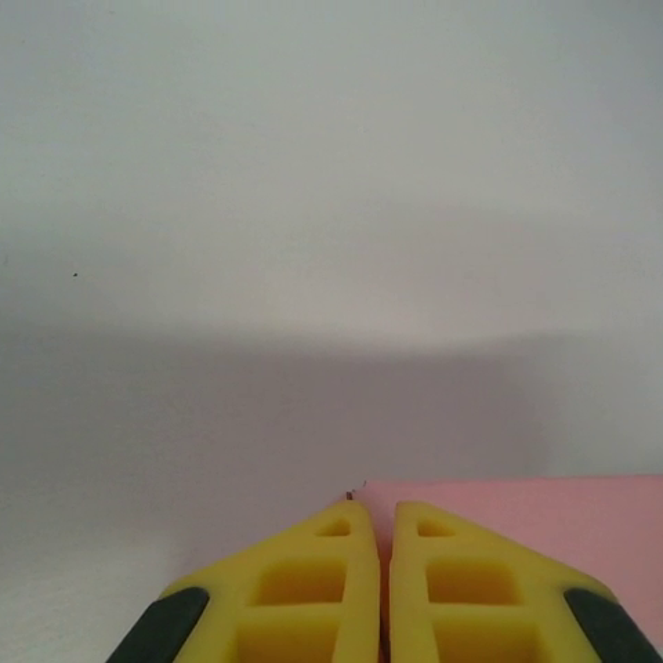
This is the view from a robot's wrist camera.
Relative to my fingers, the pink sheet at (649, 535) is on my right.
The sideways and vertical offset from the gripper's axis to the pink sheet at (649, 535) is 0.073m right and 0.048m down.
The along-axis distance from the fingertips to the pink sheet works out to 0.045m.
